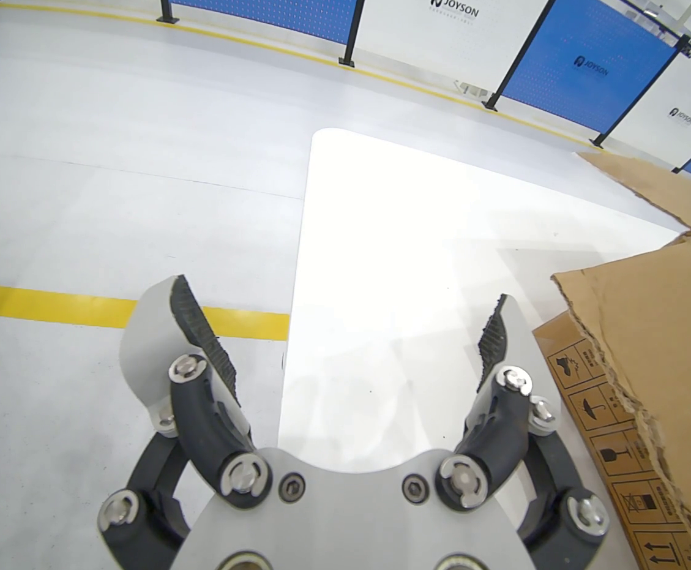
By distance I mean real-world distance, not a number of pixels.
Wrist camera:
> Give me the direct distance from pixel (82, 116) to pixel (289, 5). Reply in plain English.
Somewhere around 5.7ft.
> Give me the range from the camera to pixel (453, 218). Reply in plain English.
The camera is 1.3ft from pixel (453, 218).
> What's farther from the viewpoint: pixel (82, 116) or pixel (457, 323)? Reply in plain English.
That's pixel (82, 116).
